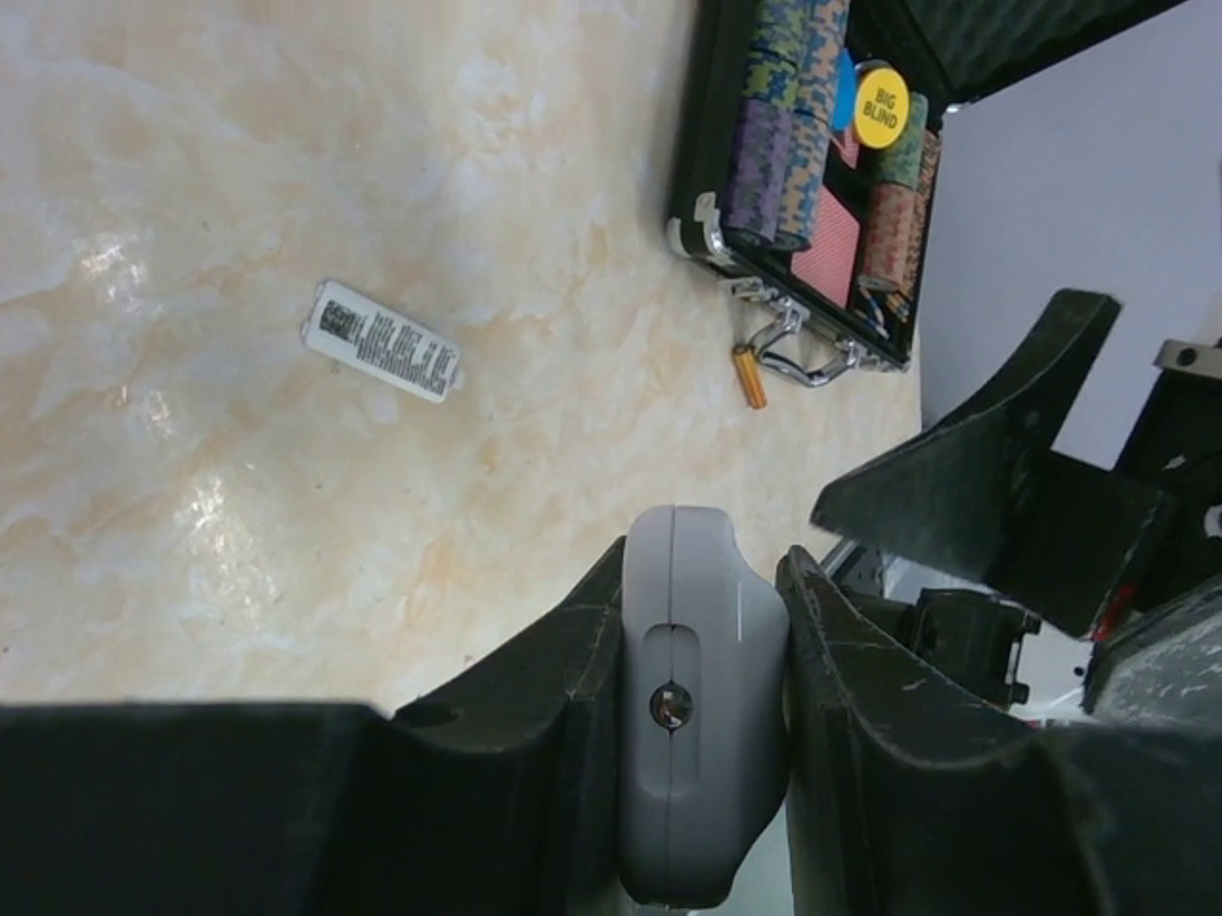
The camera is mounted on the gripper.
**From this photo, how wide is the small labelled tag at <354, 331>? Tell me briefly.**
Something like 2.3 centimetres.

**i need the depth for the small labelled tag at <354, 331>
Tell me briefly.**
It's 28.2 centimetres away.

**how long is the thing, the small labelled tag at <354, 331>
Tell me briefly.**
About 5.8 centimetres, I think.

